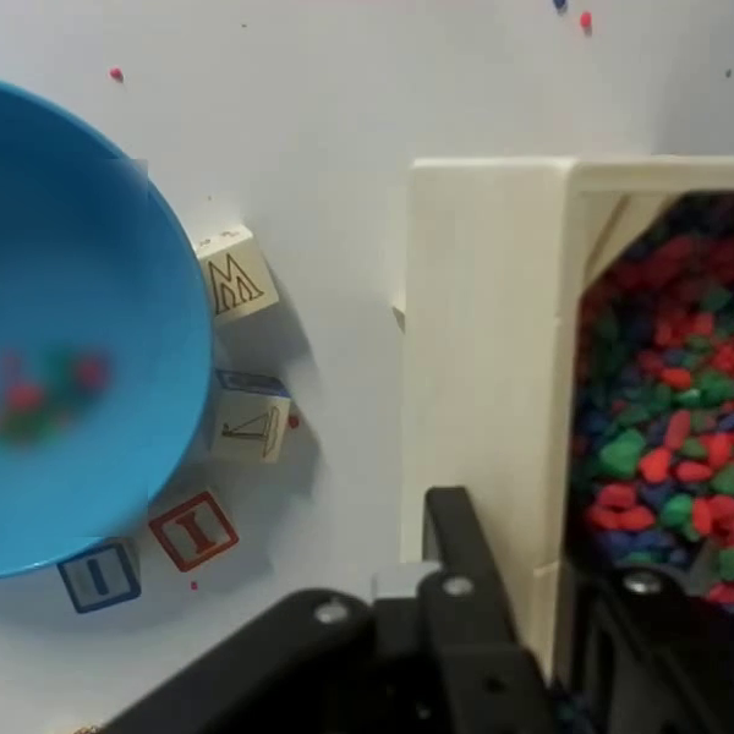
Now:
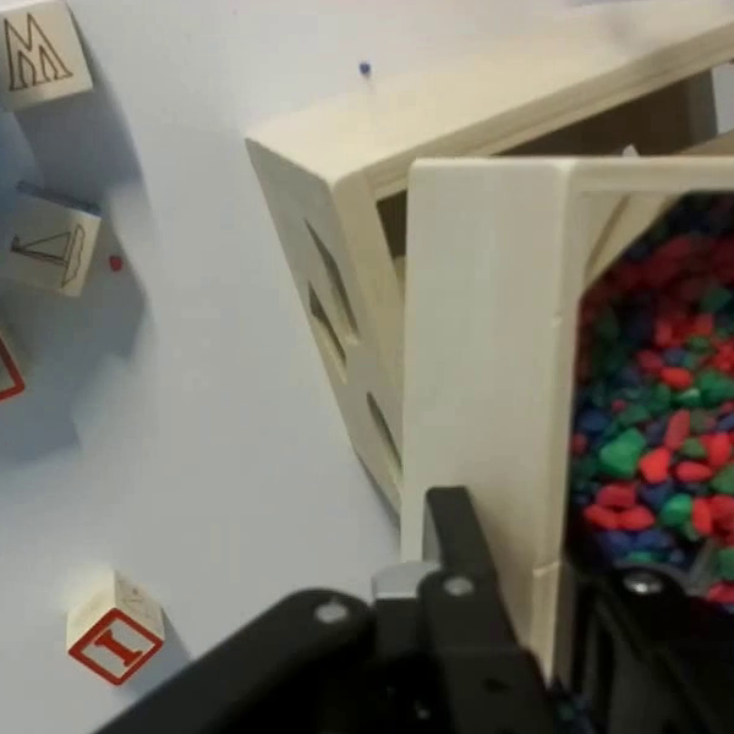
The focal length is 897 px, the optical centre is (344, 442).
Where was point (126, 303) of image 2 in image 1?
[303, 452]
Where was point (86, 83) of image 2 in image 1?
[274, 298]
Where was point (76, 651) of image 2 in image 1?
out of view
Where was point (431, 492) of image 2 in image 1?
on the gripper
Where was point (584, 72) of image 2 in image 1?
hidden
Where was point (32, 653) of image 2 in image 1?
out of view
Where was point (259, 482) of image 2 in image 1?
hidden
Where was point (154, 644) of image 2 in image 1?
out of view
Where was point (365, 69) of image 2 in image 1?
hidden
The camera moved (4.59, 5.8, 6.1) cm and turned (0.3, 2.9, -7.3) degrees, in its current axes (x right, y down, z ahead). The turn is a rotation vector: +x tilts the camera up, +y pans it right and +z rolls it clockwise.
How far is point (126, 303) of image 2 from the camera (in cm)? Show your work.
Match in image 1: (303, 452)
Lens distortion: small
Without the rotation = (303, 452) rotated by (-0.3, -2.9, 7.3) degrees = (256, 449)
Shift in y = 449 - 303 = 146 px
Pixels from centre = 449 - 442 = 7 px
Depth = (focal length · move down - pixels from centre · move ahead) / shift = (897 · 5.8 - 7 · 6.1) / 146 = (5202.6 - 42.7) / 146 = 5159.9 / 146 = 35.3 cm
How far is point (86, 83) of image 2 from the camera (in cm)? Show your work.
Match in image 1: (274, 298)
Lens distortion: small
Without the rotation = (274, 298) rotated by (-0.3, -2.9, 7.3) degrees = (247, 291)
Shift in y = 291 - 83 = 208 px
Pixels from centre = 291 - 442 = -151 px
Depth = (focal length · move down - pixels from centre · move ahead) / shift = (897 · 5.8 - (-151) · 6.1) / 208 = (5202.6 - (-921.1)) / 208 = 6123.7 / 208 = 29.4 cm
